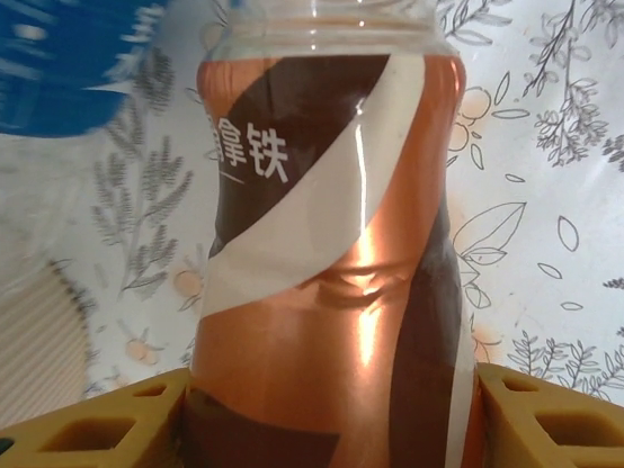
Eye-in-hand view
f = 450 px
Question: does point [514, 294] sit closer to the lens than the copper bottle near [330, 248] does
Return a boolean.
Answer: false

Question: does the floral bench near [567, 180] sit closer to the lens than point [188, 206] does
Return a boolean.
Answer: true

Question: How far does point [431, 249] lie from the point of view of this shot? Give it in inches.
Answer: 2.4 in

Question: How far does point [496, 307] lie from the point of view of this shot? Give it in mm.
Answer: 148 mm

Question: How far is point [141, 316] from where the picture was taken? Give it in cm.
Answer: 18.6 cm

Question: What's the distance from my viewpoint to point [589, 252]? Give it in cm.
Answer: 13.3 cm

